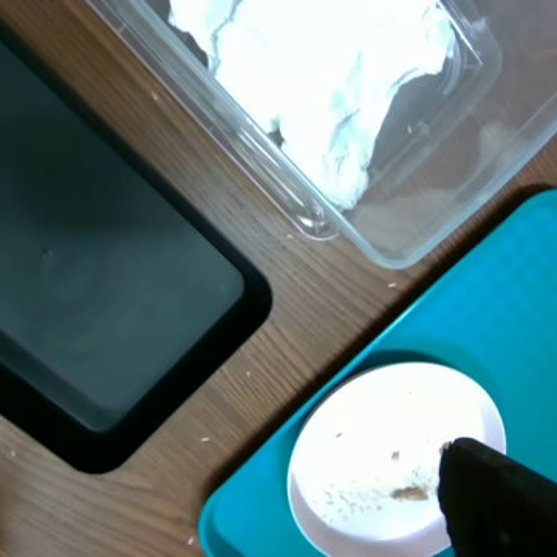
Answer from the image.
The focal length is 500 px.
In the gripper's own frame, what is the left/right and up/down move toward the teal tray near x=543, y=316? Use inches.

11.1 in to the right, 5.4 in down

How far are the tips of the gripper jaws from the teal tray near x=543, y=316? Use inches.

16.8 in

